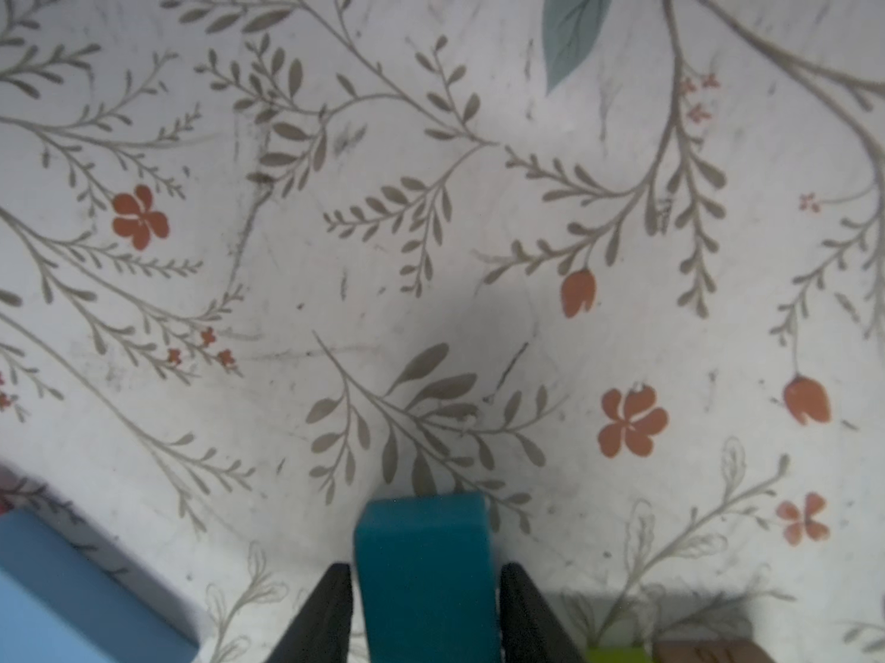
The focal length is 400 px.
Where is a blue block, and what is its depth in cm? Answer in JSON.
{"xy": [425, 568], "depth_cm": 8.4}
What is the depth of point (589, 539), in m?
0.097
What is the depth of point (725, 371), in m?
0.092
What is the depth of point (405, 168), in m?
0.093
